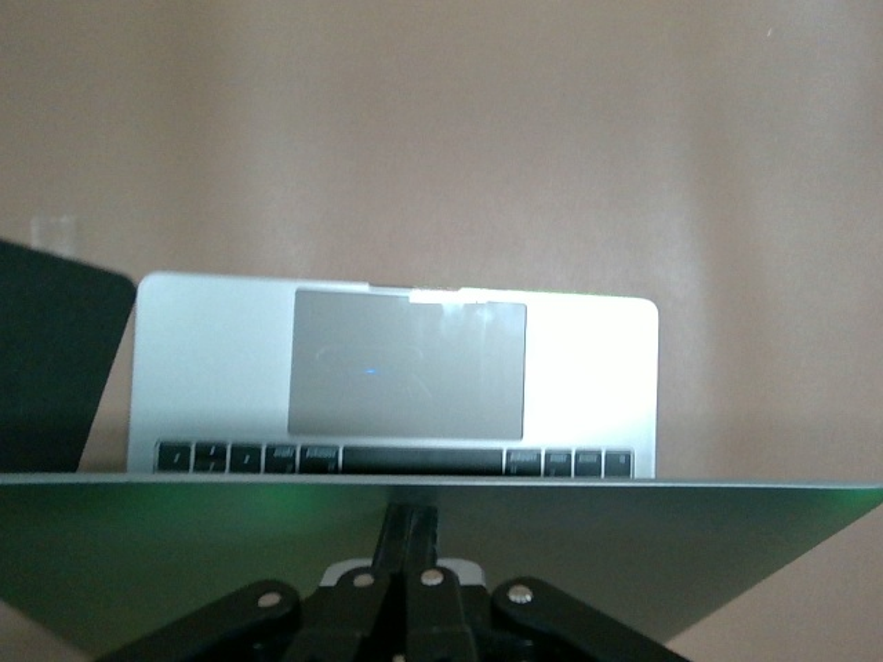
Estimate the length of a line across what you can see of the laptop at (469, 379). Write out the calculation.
Actual size ≈ 30.3 cm
Endpoints: (134, 371), (656, 384)
Size in pixels = √((656 - 134)² + (384 - 371)²) = 522 px
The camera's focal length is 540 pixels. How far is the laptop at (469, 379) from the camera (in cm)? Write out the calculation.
Distance = focal length × actual size / size in pixels = 540 × 30.3 / 522 = 31.3 cm
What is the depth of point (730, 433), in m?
0.338
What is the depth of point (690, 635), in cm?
32.7
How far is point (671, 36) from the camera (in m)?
0.348
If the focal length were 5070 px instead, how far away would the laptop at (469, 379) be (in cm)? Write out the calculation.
Distance = focal length × actual size / size in pixels = 5070 × 30.3 / 522 = 294.3 cm
